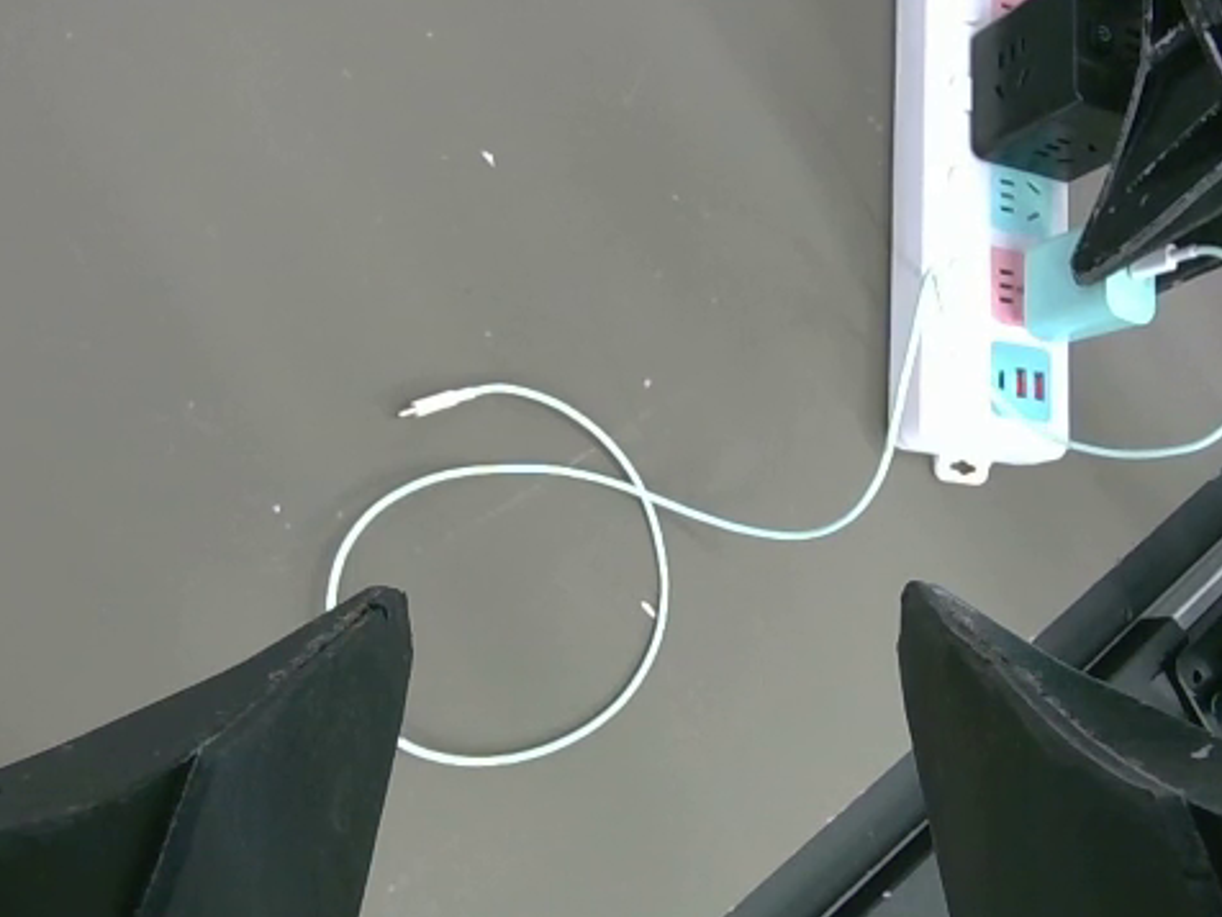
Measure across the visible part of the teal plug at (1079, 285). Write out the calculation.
Real span ≈ 5.4 cm
Edges: (1025, 285), (1153, 285)
Span in pixels = 1153 - 1025 = 128 px
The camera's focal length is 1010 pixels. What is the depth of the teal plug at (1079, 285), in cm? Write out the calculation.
Depth = focal length · real span / span in pixels = 1010 · 5.4 / 128 = 42.6 cm
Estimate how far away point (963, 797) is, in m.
0.115
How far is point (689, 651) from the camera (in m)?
0.398
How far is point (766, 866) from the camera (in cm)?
40.2
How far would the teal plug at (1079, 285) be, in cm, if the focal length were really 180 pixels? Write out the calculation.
Depth = focal length · real span / span in pixels = 180 · 5.4 / 128 = 7.6 cm
